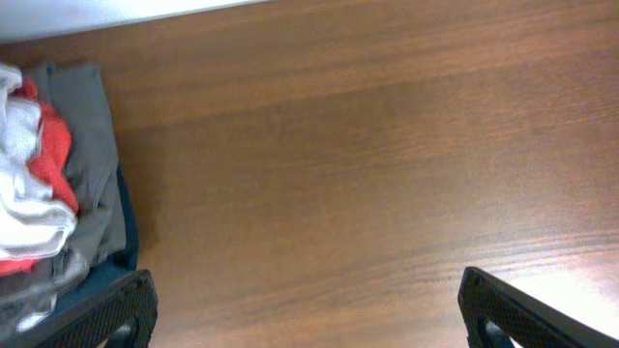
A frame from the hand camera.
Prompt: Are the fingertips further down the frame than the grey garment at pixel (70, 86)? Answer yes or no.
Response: yes

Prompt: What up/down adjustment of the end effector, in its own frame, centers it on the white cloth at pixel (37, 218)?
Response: down: 96 millimeters

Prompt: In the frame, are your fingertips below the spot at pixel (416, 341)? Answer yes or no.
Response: no

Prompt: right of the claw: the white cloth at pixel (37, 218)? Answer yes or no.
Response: no

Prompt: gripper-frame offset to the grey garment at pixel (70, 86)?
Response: left: 287 millimeters, then up: 3 millimeters, then forward: 308 millimeters

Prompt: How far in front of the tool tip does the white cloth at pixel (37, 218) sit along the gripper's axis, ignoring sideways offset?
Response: 176 millimeters

